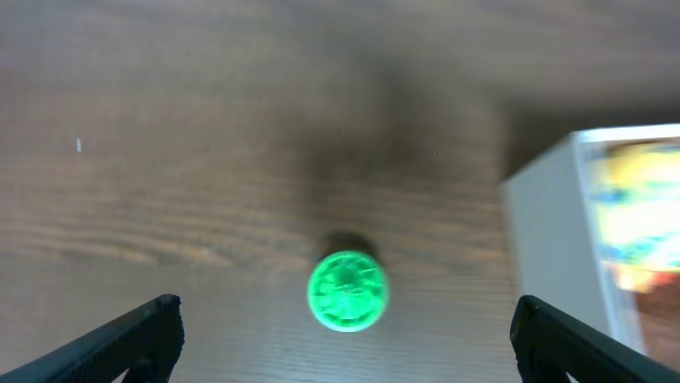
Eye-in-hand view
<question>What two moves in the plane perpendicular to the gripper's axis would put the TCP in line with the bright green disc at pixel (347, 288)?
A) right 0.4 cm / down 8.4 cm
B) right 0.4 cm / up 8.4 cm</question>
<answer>A</answer>
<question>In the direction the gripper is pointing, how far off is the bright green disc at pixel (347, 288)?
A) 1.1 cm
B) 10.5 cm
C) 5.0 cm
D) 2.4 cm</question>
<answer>B</answer>
